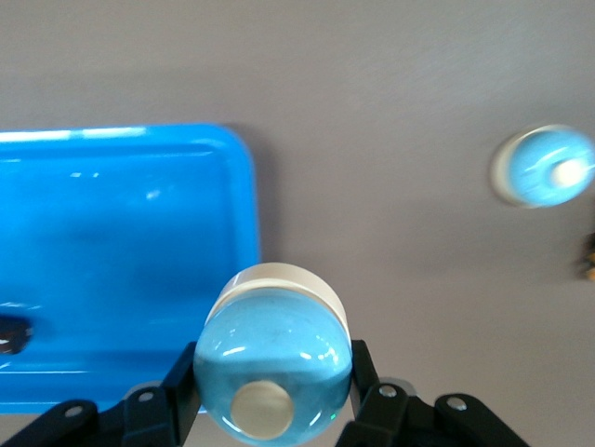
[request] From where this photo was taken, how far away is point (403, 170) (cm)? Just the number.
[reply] 30.0
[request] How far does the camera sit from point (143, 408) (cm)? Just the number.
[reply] 10.6
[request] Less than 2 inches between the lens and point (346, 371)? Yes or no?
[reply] no
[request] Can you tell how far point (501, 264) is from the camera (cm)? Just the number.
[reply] 32.0
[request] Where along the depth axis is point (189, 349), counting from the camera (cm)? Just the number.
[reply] 14.6
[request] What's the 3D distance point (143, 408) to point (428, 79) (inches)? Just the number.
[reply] 11.1
